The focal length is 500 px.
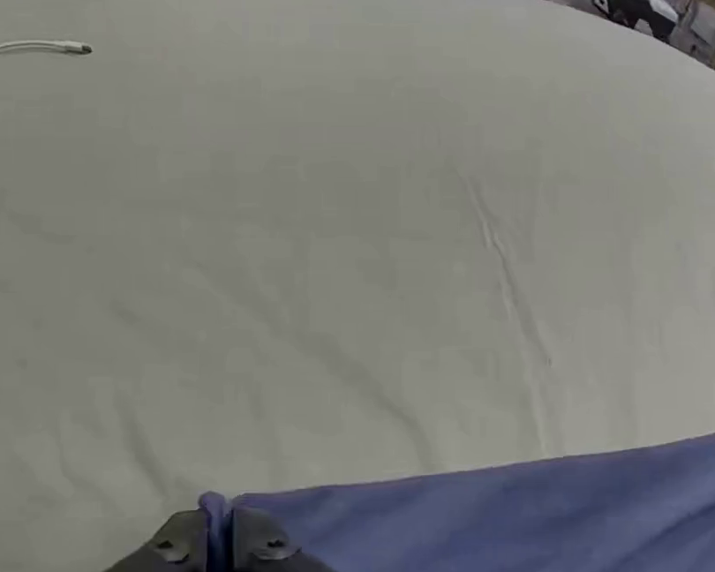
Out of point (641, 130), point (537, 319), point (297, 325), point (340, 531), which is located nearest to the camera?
point (340, 531)

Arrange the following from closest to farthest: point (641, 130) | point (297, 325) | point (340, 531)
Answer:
point (340, 531)
point (297, 325)
point (641, 130)

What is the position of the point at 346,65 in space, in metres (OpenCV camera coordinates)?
(-0.002, -0.191, 0.416)

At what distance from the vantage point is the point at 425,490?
17.7cm

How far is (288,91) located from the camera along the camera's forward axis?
0.36 m

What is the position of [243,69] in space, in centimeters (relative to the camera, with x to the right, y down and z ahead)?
(-8.4, -17.4, 37.1)

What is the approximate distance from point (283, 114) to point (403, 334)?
7.33 inches

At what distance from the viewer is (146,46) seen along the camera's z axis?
1.206ft

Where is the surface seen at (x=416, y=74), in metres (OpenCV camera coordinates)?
(0.061, -0.189, 0.437)

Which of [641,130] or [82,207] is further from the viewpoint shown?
[641,130]

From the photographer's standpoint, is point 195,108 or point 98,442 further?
point 195,108

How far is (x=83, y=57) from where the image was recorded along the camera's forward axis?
33.7 cm

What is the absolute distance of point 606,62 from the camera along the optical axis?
2.163ft

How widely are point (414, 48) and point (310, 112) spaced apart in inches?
7.92

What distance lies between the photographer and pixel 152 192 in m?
0.26

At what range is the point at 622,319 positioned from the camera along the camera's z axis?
12.03 inches

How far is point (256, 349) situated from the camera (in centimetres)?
22.0

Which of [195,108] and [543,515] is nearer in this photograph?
[543,515]

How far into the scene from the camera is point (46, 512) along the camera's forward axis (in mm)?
147

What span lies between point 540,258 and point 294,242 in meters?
0.16

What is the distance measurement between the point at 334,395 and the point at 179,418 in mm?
68

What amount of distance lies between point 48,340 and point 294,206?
6.00 inches
